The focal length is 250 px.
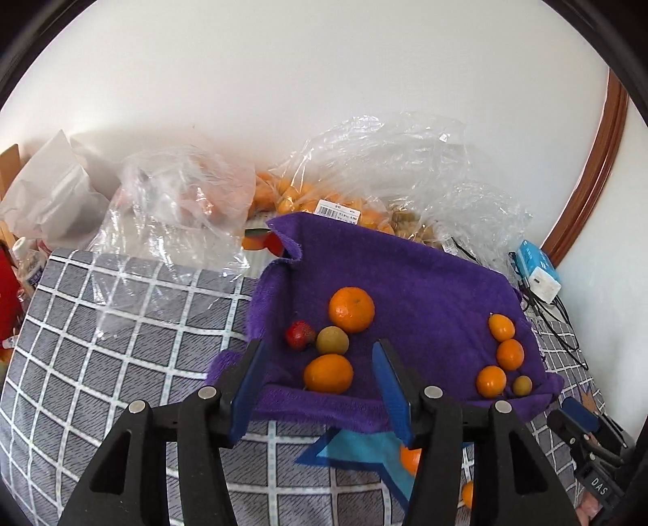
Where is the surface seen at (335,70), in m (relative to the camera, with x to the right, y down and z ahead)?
(0.022, -0.301, 0.261)

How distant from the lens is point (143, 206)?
0.668ft

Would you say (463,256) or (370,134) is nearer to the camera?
(370,134)

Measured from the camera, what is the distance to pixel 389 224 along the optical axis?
337 millimetres

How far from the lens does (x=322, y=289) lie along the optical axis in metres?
0.248

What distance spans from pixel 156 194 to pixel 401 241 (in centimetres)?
28.9

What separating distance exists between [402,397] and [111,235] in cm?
27.5

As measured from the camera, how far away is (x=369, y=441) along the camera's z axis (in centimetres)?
15.8

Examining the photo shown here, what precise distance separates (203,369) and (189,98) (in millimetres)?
380

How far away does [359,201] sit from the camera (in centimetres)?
32.9

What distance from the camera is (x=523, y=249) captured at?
17.86 inches

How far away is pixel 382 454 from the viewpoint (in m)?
0.152

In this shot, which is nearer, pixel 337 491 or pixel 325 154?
pixel 337 491

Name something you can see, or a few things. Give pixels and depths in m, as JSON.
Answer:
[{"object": "red fruit", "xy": [299, 334], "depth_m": 0.187}, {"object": "smaller orange", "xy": [328, 373], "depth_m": 0.161}, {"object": "purple towel", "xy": [405, 275], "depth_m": 0.295}, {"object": "greenish-brown fruit", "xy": [332, 341], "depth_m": 0.188}]

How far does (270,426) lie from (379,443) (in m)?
0.083

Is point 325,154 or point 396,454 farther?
point 325,154

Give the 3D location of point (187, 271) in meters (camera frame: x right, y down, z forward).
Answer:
(-0.127, -0.009, 0.213)

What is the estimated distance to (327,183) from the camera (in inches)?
12.76
